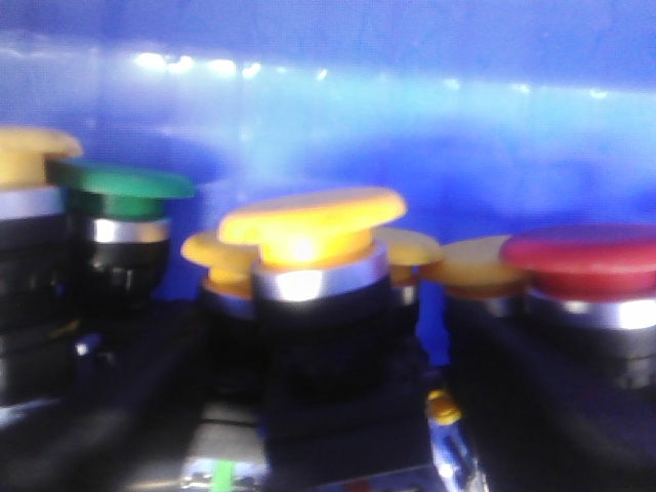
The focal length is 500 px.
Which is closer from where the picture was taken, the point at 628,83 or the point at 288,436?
the point at 288,436

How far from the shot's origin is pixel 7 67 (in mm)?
155

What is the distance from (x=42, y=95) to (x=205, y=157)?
53 millimetres

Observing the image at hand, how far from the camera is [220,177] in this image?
157 mm

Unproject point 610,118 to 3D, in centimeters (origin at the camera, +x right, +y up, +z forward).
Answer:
(8.8, 3.3, 15.9)

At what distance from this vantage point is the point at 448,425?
14.6 cm

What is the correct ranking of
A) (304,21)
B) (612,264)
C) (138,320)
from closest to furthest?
1. (612,264)
2. (138,320)
3. (304,21)

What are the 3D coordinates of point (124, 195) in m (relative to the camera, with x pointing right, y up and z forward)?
(-0.050, 0.007, 0.123)

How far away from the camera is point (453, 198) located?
160 millimetres

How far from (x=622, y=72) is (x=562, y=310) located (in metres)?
0.093

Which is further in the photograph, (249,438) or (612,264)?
(249,438)

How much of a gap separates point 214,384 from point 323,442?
0.040 m

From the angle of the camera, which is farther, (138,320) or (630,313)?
(138,320)

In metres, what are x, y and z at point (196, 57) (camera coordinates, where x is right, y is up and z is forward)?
(-0.041, 0.051, 0.156)

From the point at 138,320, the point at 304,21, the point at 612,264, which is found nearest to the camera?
the point at 612,264

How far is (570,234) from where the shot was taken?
4.42 inches

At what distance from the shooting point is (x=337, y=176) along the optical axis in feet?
0.520

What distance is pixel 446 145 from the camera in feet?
0.521

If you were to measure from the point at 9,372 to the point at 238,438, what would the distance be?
56mm

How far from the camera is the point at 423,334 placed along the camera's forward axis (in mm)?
155

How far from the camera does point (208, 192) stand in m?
0.157

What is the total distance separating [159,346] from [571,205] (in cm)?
13.1

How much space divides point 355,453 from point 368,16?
0.404 feet
